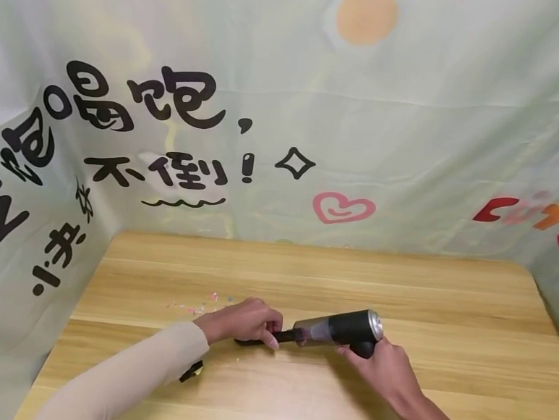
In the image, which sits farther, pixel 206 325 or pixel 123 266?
pixel 123 266

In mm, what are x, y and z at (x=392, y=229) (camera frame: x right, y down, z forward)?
(246, 48, 767)

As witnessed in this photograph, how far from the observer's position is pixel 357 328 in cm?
54.7

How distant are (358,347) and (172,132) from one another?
0.51 meters

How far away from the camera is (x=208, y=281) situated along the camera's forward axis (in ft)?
2.51

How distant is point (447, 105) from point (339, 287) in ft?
1.51

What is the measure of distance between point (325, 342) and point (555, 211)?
52.0 centimetres

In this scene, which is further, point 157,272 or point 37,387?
point 157,272

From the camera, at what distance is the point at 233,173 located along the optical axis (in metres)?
0.64

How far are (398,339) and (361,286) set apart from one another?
5.51 inches

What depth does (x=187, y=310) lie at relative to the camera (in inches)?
27.94

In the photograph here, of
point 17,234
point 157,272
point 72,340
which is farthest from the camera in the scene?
point 157,272

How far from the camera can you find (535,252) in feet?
2.59

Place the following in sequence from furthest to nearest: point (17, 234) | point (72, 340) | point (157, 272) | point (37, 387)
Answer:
point (157, 272), point (72, 340), point (37, 387), point (17, 234)

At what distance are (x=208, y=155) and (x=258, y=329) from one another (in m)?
0.35

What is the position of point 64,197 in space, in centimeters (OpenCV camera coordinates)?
(-37.1, -2.4, 55.9)

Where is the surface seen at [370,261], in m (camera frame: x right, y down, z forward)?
(0.215, 0.135, 0.827)

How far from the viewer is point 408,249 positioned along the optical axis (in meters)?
0.84

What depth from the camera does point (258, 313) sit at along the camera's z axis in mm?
583

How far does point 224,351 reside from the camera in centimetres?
64.6

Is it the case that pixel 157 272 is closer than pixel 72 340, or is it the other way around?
pixel 72 340

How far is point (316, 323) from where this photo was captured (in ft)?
1.97

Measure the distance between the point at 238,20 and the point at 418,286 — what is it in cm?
68.6
